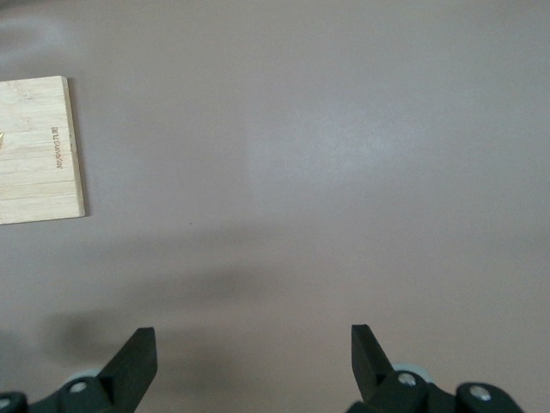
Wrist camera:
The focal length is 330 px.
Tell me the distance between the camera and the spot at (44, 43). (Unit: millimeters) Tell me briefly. The spot at (44, 43) sits 563 mm from the camera.
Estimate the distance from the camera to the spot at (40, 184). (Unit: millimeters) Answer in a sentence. From the lens, the spot at (40, 184) is about 562 mm away.
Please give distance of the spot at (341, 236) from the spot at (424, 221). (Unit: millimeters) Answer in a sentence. The direct distance between the spot at (341, 236) and the spot at (424, 221) works out to 143 mm.
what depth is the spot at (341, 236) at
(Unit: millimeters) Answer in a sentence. The estimated depth of the spot at (341, 236) from the camera is 575 mm.
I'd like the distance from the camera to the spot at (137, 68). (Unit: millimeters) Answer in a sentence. The spot at (137, 68) lies at roughly 562 mm from the camera.
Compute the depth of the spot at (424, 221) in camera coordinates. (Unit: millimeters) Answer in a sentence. Measured from the camera, the spot at (424, 221) is 569 mm away.
